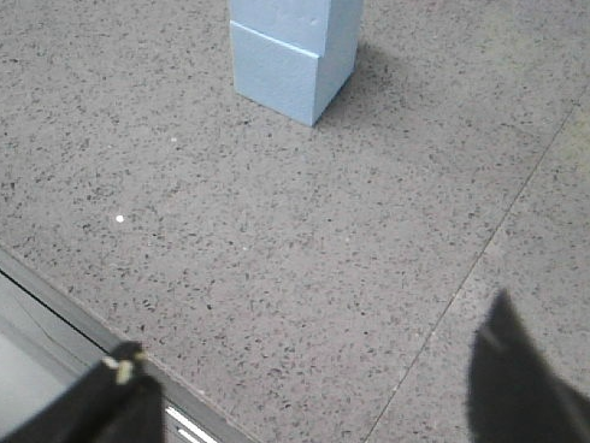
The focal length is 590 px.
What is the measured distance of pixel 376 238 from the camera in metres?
0.339

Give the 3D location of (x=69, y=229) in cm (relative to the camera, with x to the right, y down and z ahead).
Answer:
(-12.6, 0.4, 33.3)

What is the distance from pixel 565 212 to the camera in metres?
0.355

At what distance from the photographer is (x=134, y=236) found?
0.333m

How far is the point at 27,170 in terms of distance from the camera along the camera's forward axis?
35.2 centimetres

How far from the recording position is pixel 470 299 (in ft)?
1.056

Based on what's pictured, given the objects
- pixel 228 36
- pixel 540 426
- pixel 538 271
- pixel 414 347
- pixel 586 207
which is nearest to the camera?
pixel 540 426

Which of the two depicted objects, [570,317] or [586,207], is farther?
[586,207]

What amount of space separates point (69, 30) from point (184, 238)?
0.189 m

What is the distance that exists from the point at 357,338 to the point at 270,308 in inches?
1.88

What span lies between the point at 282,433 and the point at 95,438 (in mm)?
213

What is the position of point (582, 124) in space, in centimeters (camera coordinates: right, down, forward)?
(18.9, -6.4, 39.3)

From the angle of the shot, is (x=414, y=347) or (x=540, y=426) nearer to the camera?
(x=540, y=426)

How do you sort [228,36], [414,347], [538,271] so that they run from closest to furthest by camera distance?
[414,347]
[538,271]
[228,36]

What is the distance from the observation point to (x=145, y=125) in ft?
1.228

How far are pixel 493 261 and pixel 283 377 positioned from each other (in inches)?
5.33

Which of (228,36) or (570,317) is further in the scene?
(228,36)

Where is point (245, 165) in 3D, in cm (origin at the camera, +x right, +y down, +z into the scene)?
(-3.1, -3.4, 36.2)

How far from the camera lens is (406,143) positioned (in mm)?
377

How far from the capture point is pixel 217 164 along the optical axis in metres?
0.361

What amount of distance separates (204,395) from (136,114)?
0.608 feet

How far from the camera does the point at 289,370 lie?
0.974 ft

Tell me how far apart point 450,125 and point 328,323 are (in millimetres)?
162
